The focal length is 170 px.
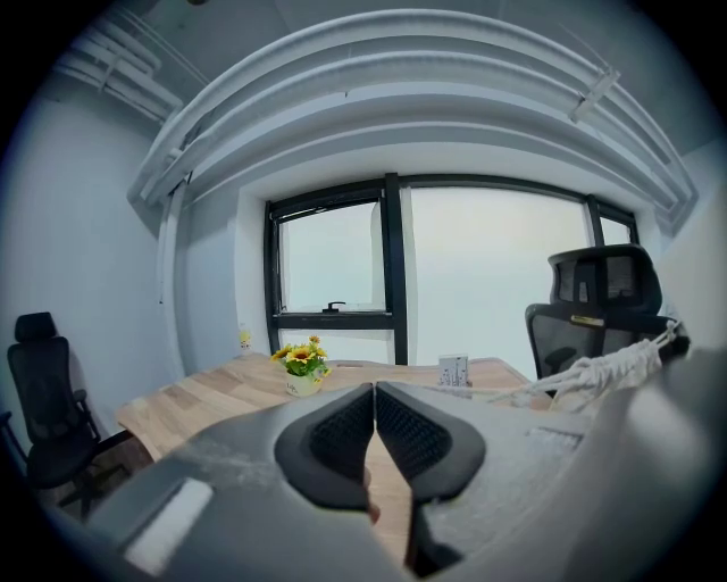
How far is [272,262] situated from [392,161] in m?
1.018

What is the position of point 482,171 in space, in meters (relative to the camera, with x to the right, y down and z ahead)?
(0.697, -0.762, 0.796)

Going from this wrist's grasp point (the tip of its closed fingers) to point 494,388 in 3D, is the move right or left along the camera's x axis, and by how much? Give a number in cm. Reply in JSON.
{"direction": "right", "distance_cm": 40.1}

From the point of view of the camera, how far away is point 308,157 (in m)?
0.755

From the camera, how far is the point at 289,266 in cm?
117.1

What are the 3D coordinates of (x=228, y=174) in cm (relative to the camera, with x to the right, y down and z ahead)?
(-100.4, -87.6, 88.0)

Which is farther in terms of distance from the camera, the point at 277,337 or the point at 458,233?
the point at 277,337

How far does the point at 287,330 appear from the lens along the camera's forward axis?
1.154 metres

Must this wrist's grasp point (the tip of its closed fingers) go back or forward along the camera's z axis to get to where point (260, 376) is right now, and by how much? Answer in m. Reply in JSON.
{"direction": "forward", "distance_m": 0.501}

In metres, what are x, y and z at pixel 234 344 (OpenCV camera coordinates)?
(-0.814, 0.302, 0.871)

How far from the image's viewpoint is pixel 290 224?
3.715ft

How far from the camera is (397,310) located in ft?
3.116

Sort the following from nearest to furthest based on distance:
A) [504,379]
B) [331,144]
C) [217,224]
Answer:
[504,379] → [331,144] → [217,224]

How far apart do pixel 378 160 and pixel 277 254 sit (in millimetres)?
906

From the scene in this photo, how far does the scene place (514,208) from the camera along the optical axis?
84.9 centimetres

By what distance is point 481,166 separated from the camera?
2.484 feet

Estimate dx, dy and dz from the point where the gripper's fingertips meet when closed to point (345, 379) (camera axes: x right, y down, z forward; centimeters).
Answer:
(-9.3, 26.9, 51.0)

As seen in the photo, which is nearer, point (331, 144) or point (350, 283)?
point (331, 144)

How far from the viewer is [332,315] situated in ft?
3.535

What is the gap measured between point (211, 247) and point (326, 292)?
87.3cm

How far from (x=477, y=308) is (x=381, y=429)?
1.079 metres

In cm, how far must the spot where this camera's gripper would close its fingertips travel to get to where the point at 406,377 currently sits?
57.1

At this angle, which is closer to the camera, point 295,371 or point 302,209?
point 295,371

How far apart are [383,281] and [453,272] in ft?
1.416

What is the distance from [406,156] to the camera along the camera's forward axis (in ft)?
2.456

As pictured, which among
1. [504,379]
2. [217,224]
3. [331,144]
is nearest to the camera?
[504,379]

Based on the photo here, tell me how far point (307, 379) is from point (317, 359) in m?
0.070
